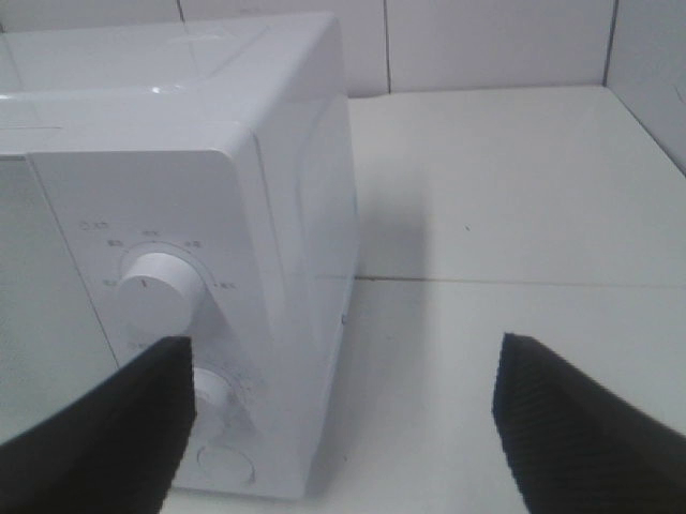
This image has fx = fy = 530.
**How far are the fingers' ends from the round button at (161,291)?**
15.0 cm

